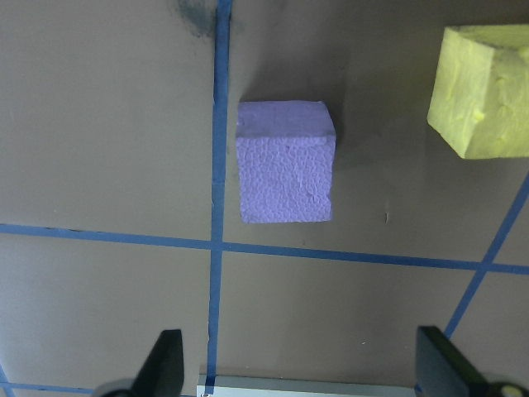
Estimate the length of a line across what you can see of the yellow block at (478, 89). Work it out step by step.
Physical size ≈ 8.1 cm
Edges: (478, 26), (478, 159)
Size in the image = 159 - 26 = 133 px
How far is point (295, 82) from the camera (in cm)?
25.7
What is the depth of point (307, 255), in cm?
33.7
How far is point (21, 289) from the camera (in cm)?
36.3
